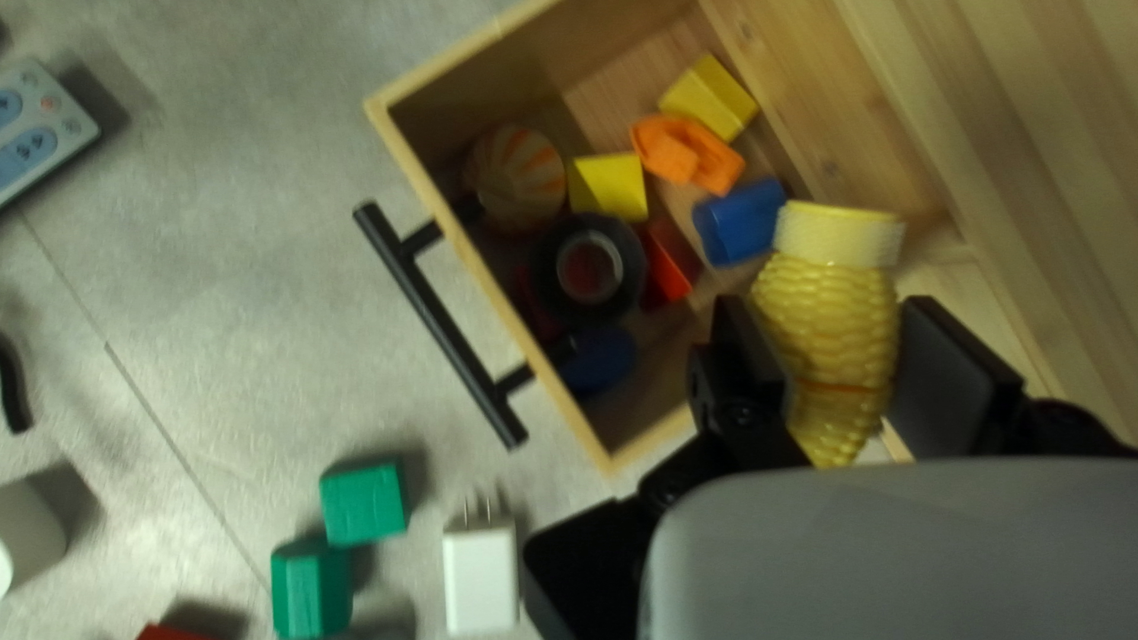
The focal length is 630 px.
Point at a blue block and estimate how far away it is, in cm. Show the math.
Pixel: (740, 223)
Opposite edges: (732, 190), (757, 256)
Size in pixels = √((757 - 732)² + (256 - 190)²) = 71 px
Physical size ≈ 3.7 cm
Distance = focal length · physical size / size in pixels = 630 · 3.7 / 71 = 32.8 cm
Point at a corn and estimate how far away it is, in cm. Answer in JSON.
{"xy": [831, 315], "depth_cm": 14.3}
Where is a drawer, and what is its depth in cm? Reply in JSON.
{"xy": [475, 267], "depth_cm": 22.3}
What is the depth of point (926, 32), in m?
0.23
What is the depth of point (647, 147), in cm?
33.8
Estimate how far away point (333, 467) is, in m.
0.36
